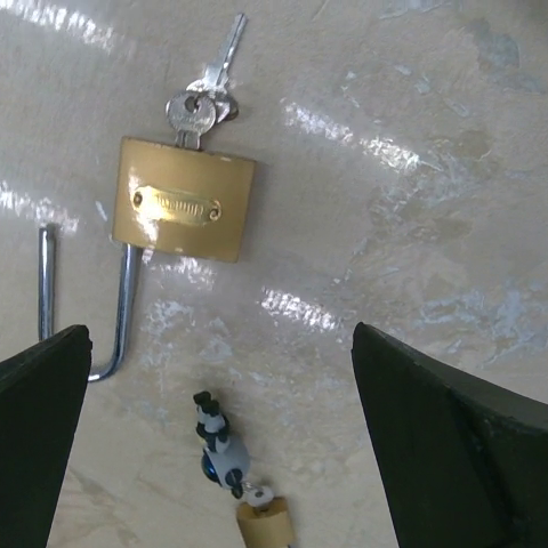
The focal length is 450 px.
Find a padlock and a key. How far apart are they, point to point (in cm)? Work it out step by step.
Padlock: at (182, 204), depth ≈ 18.8 cm
Key: at (191, 113), depth ≈ 18.8 cm
Difference across the image ≈ 3.9 cm
Depth difference = 18.8 - 18.8 = 0.0 cm
Distance = sqrt(difference across the image^2 + depth difference^2) = sqrt(3.9^2 + 0.0^2) = 3.9 cm
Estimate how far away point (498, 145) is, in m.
0.189
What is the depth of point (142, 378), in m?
0.237
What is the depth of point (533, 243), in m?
0.203
